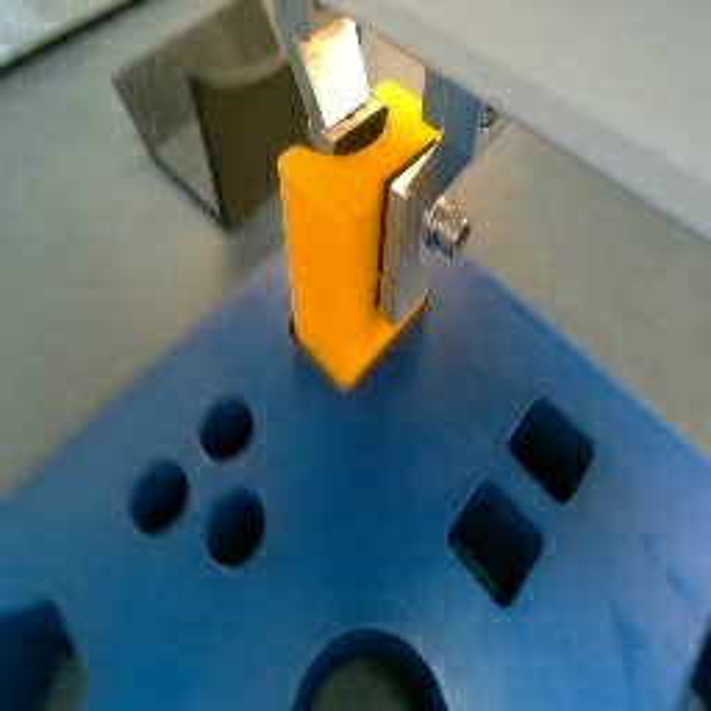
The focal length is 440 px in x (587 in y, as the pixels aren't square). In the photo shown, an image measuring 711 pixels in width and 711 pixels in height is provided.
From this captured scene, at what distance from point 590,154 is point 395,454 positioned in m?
0.10

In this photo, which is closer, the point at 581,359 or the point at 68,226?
the point at 581,359

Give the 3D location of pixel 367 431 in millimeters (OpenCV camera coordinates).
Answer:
(7, 19, 148)

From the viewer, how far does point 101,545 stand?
0.429 feet

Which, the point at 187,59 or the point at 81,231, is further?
the point at 187,59

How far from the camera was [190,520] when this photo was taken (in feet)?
0.44

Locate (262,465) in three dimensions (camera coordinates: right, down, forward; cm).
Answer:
(-2.8, 2.6, 14.3)

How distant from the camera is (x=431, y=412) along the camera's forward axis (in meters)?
0.15

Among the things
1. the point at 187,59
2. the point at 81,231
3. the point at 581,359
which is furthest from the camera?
the point at 187,59

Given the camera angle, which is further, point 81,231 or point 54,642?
point 81,231

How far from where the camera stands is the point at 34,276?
245 millimetres

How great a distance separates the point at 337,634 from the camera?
12.1 cm

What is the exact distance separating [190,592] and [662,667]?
132 millimetres

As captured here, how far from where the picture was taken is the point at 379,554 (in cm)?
13.0

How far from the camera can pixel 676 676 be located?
11.6cm

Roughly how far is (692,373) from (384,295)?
0.18 m

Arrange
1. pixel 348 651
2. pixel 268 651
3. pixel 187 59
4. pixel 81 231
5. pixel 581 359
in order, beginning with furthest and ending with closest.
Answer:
pixel 187 59, pixel 81 231, pixel 581 359, pixel 348 651, pixel 268 651

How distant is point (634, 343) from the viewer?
22.6cm

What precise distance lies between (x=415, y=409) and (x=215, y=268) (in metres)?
0.15

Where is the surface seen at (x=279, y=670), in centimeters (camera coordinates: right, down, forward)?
(-1.8, 6.3, 11.7)

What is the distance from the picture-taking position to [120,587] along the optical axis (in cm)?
12.6

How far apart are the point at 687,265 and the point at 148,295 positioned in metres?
0.31

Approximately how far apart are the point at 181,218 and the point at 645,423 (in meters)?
0.25
